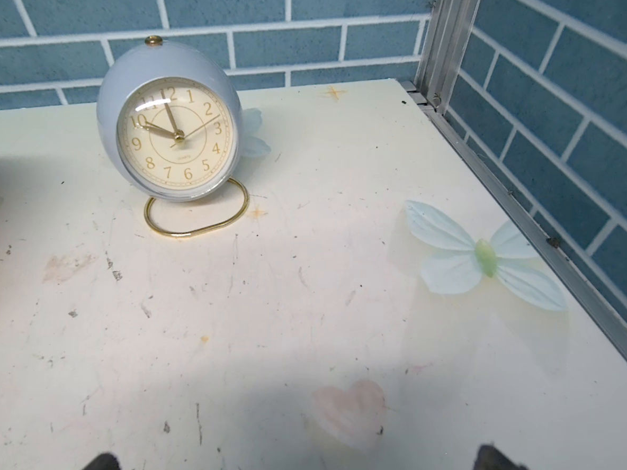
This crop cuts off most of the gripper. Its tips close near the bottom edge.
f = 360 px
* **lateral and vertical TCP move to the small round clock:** Left: 3 inches, up: 3 inches.
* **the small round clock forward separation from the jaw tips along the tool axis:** 6 inches.
